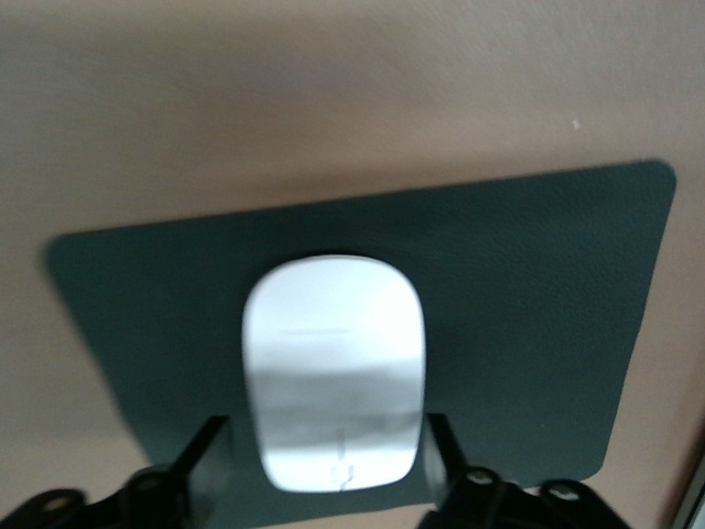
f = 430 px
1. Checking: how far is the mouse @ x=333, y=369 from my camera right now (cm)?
14.8 centimeters
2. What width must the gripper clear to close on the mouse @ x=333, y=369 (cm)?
6.4 centimeters
